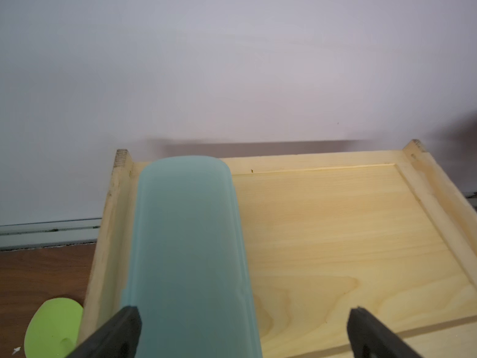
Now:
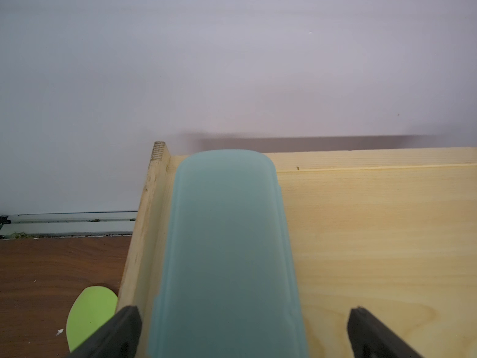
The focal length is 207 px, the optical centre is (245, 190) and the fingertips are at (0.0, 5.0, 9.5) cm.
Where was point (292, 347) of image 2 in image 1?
[242, 315]
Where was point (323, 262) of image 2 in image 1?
[271, 248]
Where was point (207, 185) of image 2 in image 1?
[169, 189]
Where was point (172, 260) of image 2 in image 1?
[139, 255]
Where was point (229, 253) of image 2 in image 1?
[190, 246]
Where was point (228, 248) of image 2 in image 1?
[189, 242]
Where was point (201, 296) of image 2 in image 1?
[165, 284]
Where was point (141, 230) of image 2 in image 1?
[107, 231]
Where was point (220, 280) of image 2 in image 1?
[181, 270]
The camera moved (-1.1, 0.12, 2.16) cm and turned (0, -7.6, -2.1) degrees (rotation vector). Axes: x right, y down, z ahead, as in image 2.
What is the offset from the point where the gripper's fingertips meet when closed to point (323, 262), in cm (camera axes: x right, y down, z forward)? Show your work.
Same point in image 1: (271, 248)
Lens distortion: small
Without the rotation = (271, 248) rotated by (0, 7.6, 2.1) degrees = (297, 251)
Disparity in x = 297 - 323 = -26 px
Pixels from centre = 297 - 245 = 52 px
Depth = (focal length · move right - pixels from centre · move ahead) / disparity = (207 · (-1.1) - 52 · 2.16) / (-26) = (-227.7 - 112.32) / (-26) = -340.02 / (-26) = 13.1 cm
Right of the camera ≈ 5.0 cm
Down from the camera ≈ 4.2 cm
Offset = (right, down, depth) - fingertips = (5.0, 4.2, 13.1) - (0.0, 5.0, 9.5) = (5.0, -0.8, 3.6) cm
If I closed now, would that point be between the fingertips? no
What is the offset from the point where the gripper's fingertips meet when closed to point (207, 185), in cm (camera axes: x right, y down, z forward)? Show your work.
Same point in image 1: (169, 189)
Lens distortion: small
Without the rotation = (169, 189) rotated by (0, 7.6, 2.1) degrees = (199, 187)
Disparity in x = 199 - 207 = -8 px, too small to triangulate
Estimated depth ≈ 13.8 cm
Right of the camera = (x - centre x) · depth / focal length = (207 - 245) · 13.8 / 207 = -2.5 cm
Down from the camera = (y - centre y) · depth / focal length = (185 - 190) · 13.8 / 207 = -0.3 cm
Offset = (right, down, depth) - fingertips = (-2.5, -0.3, 13.8) - (0.0, 5.0, 9.5) = (-2.5, -5.3, 4.3) cm
If I closed now, would that point be between the fingertips? no
